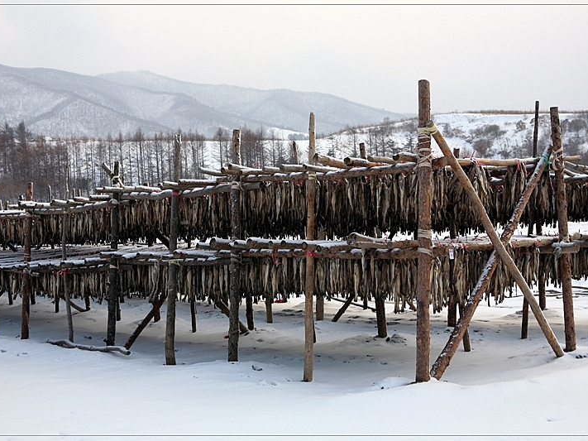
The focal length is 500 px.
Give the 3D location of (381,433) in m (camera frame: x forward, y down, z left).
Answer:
(4.42, 1.89, -0.78)

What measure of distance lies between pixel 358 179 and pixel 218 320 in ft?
25.8

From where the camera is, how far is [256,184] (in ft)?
26.6

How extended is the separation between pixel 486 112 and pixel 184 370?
56173 mm

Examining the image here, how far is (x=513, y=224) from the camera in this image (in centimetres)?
665

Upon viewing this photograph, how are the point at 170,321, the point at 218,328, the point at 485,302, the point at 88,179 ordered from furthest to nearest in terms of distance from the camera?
1. the point at 88,179
2. the point at 485,302
3. the point at 218,328
4. the point at 170,321

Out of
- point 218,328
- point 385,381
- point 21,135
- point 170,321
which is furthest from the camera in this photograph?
point 21,135

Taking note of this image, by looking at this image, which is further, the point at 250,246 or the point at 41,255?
the point at 41,255

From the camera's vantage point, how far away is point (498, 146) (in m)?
43.9

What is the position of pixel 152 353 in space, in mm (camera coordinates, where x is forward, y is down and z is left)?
(10132, 2706, 2873)

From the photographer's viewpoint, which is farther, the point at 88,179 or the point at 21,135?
the point at 21,135

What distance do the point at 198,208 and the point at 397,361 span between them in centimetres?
444

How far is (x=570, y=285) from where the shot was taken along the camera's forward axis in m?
7.47

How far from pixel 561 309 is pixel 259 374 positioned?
32.4ft

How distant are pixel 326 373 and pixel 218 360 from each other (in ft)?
7.08

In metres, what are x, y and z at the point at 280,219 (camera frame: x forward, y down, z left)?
(8.23, -0.01, 0.22)

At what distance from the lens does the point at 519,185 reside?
7238mm

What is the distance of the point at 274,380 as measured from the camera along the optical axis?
707 cm

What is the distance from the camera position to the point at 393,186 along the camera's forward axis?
7004mm

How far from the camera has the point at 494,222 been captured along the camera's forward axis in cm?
785

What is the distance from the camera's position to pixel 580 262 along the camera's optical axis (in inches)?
345

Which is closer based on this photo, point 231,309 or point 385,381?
point 385,381

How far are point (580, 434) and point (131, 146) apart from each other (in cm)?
5039
